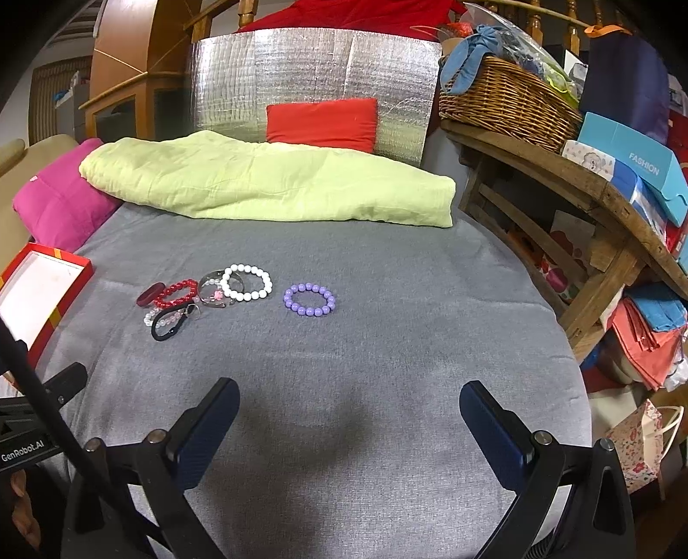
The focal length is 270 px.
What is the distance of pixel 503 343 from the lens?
293 mm

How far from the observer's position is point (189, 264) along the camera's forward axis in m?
0.358

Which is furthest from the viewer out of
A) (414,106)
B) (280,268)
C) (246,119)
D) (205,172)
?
(246,119)

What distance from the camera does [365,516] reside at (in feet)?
0.459

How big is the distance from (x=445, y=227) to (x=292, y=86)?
809 millimetres

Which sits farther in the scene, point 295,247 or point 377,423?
point 295,247

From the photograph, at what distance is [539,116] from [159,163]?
2.827ft

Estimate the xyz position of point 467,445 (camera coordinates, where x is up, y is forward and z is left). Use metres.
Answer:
(-0.149, 0.189, -0.113)

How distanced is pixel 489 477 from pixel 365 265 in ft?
1.042

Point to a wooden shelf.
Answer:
(572, 179)

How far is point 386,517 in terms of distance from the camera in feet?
0.459

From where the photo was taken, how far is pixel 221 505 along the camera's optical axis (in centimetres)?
13.0

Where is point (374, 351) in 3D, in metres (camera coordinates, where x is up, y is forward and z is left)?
(-0.074, 0.268, -0.031)

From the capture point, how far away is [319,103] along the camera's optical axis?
0.834 meters

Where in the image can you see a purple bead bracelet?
(309, 299)

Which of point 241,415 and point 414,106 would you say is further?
point 414,106

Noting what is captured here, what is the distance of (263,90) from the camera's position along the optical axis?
2.693 feet

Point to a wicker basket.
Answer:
[503,97]

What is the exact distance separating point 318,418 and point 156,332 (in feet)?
0.699

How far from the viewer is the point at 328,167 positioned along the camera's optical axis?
533mm
